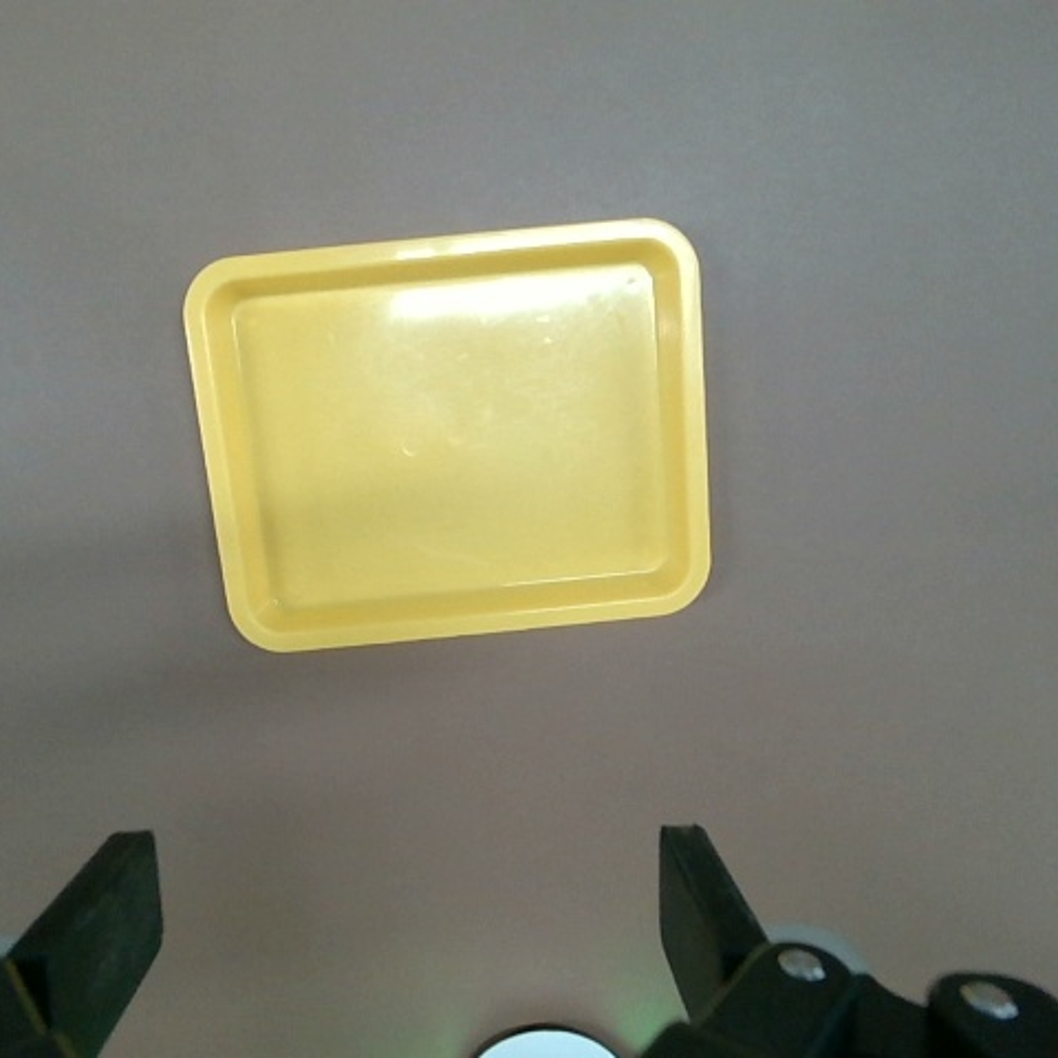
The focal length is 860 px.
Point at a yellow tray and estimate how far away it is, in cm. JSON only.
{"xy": [452, 428], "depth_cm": 59.0}
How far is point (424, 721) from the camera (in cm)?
62.9
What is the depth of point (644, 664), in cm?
62.3
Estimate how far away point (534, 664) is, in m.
0.622
